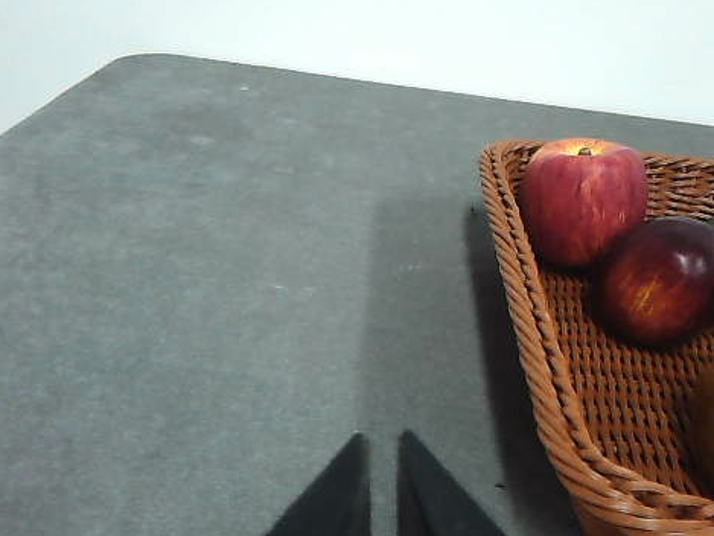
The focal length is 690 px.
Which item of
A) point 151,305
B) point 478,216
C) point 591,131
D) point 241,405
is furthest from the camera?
point 591,131

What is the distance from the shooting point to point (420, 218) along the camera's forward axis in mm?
463

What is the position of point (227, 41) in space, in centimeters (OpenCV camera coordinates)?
(-12.8, -22.5, 70.3)

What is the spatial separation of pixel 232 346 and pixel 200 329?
0.021 metres

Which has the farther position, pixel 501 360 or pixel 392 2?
pixel 392 2

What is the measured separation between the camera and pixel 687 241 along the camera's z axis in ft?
1.042

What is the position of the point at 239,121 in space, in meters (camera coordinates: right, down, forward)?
(-0.097, -0.122, 0.584)

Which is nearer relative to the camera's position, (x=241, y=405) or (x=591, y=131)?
(x=241, y=405)

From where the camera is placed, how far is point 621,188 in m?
0.365

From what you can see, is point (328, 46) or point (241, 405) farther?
point (328, 46)

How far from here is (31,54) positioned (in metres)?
0.718

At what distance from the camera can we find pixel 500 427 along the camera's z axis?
297 millimetres

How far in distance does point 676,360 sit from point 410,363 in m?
0.134

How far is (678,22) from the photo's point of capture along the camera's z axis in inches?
26.13

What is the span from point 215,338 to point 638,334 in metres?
0.204

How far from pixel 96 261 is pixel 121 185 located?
96 millimetres

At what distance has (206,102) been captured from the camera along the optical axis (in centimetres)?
61.3

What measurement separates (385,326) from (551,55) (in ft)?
1.477

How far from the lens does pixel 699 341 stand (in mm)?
355

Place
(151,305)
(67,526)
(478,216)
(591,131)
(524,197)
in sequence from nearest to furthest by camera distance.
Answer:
(67,526) < (151,305) < (524,197) < (478,216) < (591,131)

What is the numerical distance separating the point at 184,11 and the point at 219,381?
49.7cm

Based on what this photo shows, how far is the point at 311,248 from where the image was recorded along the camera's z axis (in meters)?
0.414

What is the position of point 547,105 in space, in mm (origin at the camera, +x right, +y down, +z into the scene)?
(197, -168, 714)
